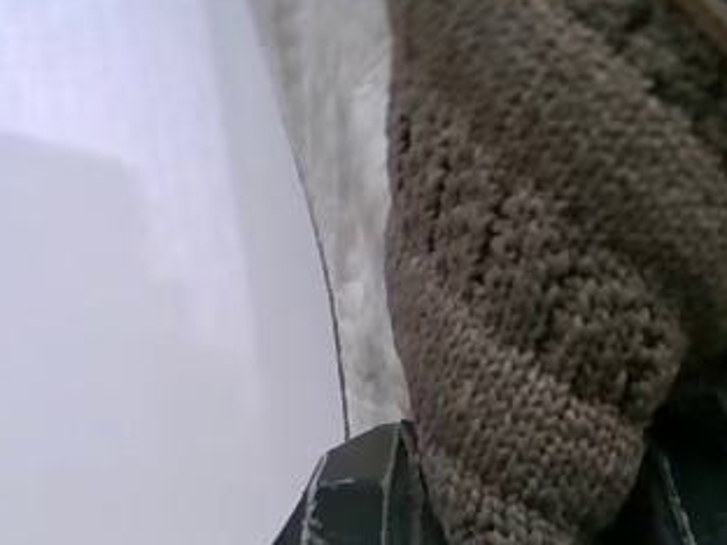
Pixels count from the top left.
- How far does the camera sit from pixel <511, 299>? Roughly is fine. Don't use digits.
- sixty-three millimetres
- How far does the camera sit from pixel <672, 303>? Roughly is fine. Don't use digits.
- sixty-two millimetres
- Quick one: depth of pixel <534, 397>? Roughly is fine. Don't use digits.
- sixty-four millimetres
- What is the distance between the camera and pixel <527, 206>? Roughly is fine. Don't use digits.
- sixty-two millimetres
